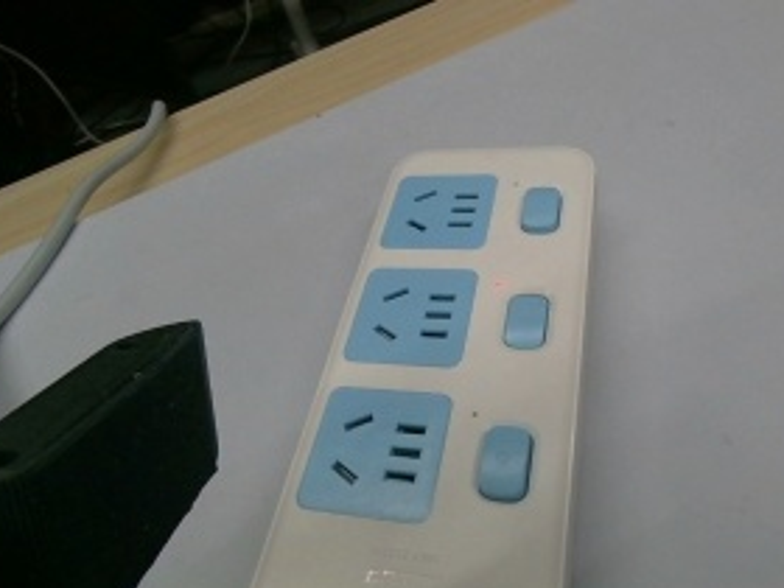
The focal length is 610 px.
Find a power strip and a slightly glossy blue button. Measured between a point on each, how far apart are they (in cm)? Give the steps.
Power strip: pixel (410, 581), depth ≈ 13.2 cm
Slightly glossy blue button: pixel (505, 455), depth ≈ 14.3 cm
Difference across the image ≈ 3.3 cm
Depth difference = 14.3 - 13.2 = 1.1 cm
Total distance = √(difference across the image² + depth difference²) = √(3.3² + 1.1²) = 3.5 cm
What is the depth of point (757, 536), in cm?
15.1
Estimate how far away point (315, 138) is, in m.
0.283
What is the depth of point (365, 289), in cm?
18.3
